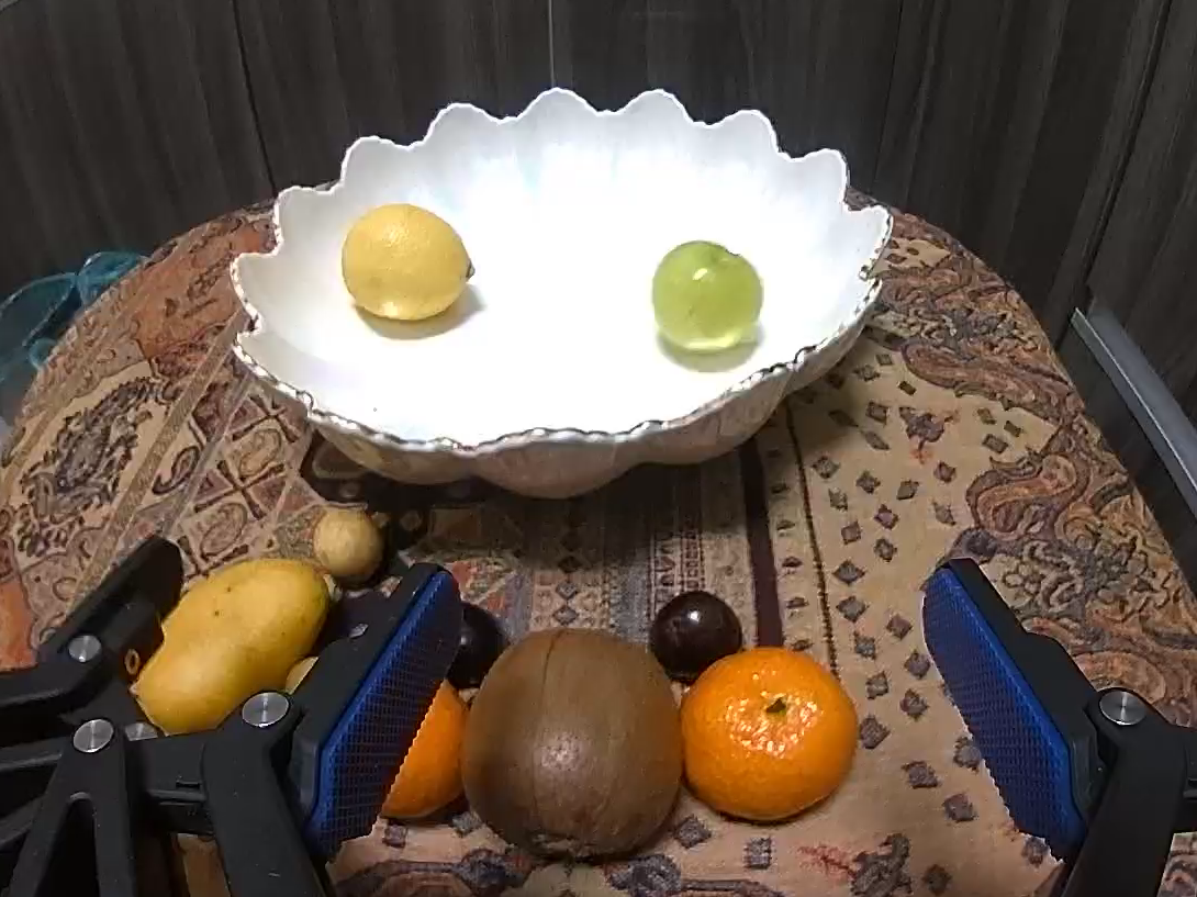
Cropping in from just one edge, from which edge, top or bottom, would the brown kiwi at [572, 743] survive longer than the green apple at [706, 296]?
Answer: Top
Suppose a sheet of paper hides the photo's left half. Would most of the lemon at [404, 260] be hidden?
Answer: Yes
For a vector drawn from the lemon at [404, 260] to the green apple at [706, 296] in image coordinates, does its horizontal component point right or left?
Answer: Right
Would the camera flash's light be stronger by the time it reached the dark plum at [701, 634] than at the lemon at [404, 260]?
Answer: Yes
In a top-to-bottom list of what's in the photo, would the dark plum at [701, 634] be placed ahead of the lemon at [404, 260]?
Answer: No
